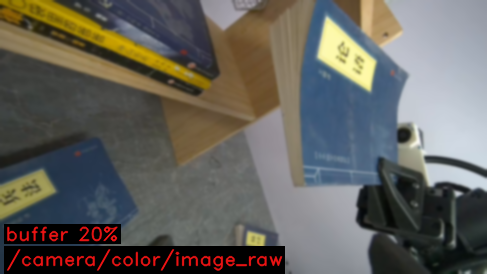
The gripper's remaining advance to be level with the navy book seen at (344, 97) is 11.6 cm.
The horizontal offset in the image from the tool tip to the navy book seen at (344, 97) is 7.0 cm to the right.
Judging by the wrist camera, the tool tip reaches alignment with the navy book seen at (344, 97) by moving up.
